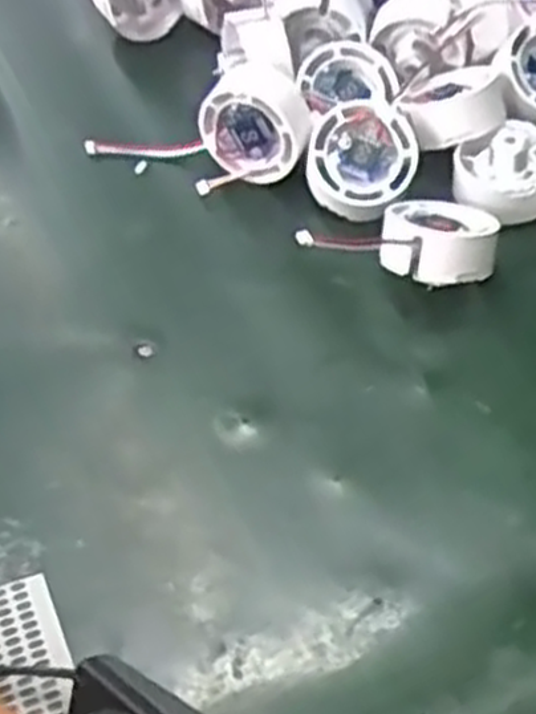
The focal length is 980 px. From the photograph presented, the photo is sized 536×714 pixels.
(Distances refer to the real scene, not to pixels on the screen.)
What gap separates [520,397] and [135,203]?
0.223 meters

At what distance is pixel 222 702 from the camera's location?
14.28 inches

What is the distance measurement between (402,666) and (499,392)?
147mm

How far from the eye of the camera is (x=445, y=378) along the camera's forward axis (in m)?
0.468

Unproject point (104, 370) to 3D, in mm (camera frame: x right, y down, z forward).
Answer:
(-76, 8, 468)

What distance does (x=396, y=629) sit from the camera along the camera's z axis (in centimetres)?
37.0

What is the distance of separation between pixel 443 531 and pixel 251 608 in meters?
0.086

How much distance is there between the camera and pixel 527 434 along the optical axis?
1.418ft

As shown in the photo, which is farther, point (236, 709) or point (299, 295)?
point (299, 295)

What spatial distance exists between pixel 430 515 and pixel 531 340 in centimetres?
11.5

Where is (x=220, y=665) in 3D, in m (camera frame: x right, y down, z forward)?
(-0.018, 0.119, 0.371)

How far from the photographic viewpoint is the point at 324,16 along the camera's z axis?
0.561 meters

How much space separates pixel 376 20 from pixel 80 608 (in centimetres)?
36.0

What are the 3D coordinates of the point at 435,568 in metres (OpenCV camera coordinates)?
(0.068, 0.086, 0.387)

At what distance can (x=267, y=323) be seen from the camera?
0.495 metres

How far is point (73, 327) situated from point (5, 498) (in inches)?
3.81

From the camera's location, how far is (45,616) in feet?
1.280

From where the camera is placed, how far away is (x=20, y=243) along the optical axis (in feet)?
1.693

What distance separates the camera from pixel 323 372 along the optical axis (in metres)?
0.456
